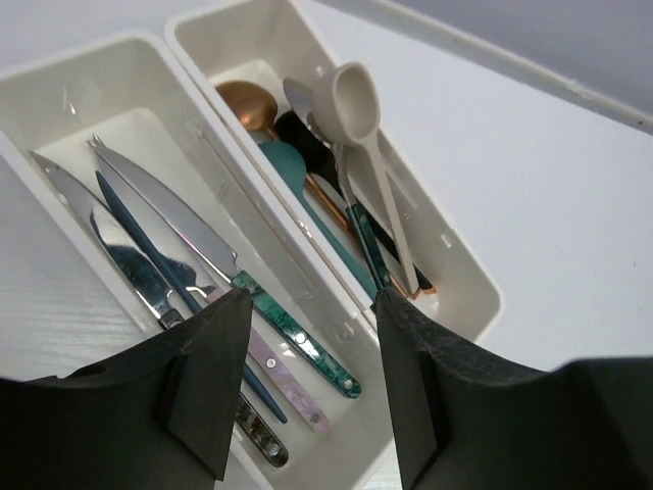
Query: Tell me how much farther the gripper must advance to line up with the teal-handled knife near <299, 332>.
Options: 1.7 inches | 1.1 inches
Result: 1.7 inches
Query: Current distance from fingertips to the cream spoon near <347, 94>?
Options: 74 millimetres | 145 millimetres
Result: 145 millimetres
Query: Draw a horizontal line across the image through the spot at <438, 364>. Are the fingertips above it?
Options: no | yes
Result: yes
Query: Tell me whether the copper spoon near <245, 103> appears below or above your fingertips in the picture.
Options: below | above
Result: above
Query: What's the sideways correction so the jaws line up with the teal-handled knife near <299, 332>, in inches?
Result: Left by 0.5 inches
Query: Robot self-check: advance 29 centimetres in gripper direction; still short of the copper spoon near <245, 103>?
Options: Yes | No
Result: No
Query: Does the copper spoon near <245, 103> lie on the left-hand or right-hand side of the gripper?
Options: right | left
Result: left
